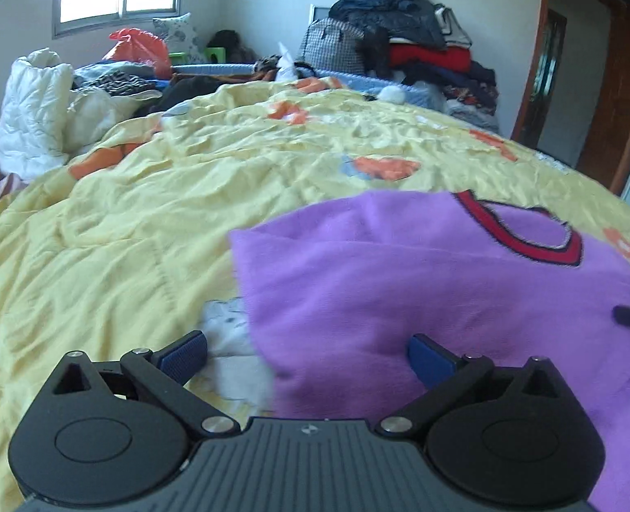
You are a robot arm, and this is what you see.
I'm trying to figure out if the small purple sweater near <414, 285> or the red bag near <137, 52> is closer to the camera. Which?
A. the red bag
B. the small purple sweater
B.
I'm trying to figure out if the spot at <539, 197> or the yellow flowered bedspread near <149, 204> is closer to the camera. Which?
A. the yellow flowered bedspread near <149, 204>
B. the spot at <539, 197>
A.
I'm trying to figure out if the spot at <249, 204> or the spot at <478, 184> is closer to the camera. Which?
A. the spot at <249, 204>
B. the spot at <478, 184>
A.
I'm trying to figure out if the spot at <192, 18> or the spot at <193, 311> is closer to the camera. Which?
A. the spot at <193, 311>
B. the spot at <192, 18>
A.
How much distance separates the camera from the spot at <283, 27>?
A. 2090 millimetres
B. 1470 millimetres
A.
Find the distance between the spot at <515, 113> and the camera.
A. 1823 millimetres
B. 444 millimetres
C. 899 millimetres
A.
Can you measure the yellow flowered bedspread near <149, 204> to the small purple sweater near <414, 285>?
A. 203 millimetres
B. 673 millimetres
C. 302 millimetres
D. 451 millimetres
A.
